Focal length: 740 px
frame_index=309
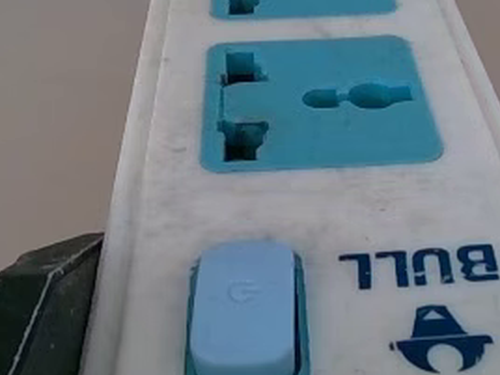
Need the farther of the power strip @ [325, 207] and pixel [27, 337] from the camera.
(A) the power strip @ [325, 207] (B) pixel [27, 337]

A

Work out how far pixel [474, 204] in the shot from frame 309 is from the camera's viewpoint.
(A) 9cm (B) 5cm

A

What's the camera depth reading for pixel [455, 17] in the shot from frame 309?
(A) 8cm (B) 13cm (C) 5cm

B

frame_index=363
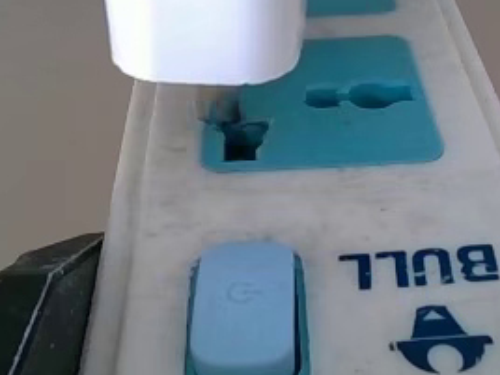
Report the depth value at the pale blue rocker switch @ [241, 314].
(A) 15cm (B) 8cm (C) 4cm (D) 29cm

B

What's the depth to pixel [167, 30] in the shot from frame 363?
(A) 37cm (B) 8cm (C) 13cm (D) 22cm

B

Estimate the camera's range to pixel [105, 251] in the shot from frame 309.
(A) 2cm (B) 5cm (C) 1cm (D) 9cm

D

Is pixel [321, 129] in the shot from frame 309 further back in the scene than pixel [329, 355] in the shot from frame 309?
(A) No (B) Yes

B

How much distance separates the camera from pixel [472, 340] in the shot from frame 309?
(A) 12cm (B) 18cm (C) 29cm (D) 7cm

D

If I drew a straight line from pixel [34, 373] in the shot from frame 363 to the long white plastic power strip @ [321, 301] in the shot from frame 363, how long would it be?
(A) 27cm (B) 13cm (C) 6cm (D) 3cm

D

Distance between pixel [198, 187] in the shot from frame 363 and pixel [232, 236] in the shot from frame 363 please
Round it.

1cm

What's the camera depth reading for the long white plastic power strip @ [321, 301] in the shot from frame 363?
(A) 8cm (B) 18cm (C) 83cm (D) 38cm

A

